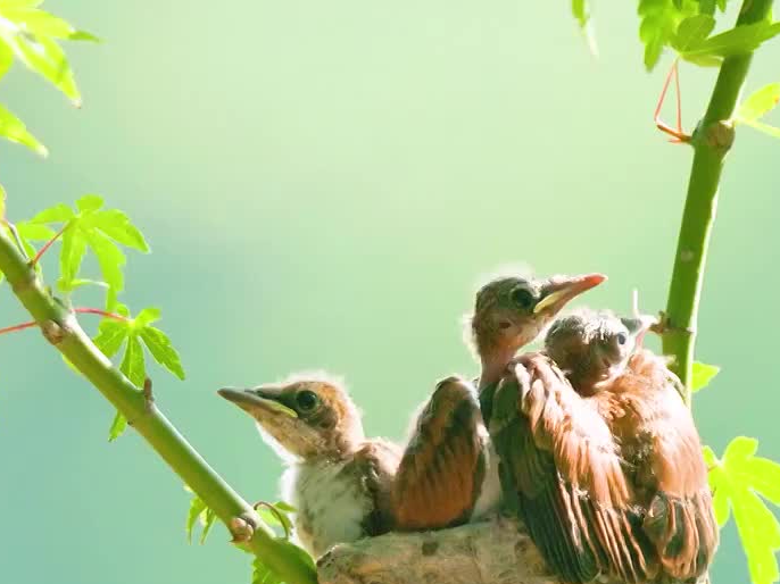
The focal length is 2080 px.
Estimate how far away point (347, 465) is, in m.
0.45
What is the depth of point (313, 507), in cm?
43.9
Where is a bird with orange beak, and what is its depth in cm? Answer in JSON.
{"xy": [604, 455], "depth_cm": 40.2}
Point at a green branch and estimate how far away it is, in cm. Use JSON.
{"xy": [92, 360], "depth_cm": 35.8}
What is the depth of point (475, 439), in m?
0.41
